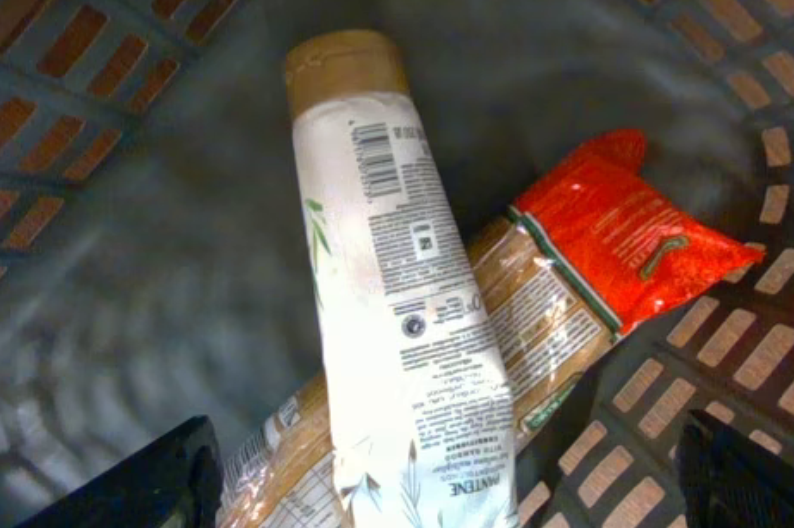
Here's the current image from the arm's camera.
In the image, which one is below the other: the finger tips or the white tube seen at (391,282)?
the finger tips
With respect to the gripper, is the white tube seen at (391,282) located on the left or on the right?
left
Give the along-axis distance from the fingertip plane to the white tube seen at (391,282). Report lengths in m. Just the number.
0.101
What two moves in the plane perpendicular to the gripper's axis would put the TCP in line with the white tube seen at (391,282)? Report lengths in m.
left by 0.021; down by 0.026
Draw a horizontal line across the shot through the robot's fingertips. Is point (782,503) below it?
yes
